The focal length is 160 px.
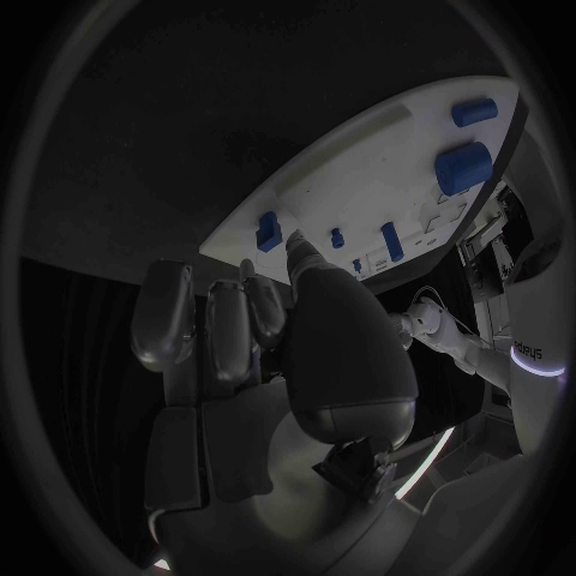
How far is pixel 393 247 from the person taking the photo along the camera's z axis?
0.157m

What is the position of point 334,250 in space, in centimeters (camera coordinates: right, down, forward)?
(6.5, -3.9, 20.0)

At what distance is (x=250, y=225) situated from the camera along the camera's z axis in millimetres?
151

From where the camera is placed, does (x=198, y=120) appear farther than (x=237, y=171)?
No

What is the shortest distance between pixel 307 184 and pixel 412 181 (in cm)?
11.2

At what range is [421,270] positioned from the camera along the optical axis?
511mm

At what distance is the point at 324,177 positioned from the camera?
0.101 m

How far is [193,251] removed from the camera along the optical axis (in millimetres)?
176

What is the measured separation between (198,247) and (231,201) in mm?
73

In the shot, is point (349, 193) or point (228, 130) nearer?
point (228, 130)

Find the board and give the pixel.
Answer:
(360, 180)

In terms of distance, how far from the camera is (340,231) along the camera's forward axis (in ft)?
0.534

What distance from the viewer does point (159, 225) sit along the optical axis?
126 millimetres

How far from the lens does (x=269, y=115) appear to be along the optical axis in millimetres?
76

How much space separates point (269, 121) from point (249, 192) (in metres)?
0.053

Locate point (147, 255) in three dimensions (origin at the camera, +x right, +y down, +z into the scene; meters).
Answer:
(-0.168, -0.032, 0.155)

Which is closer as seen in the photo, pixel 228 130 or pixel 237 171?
pixel 228 130

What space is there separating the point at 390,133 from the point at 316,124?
0.162 ft
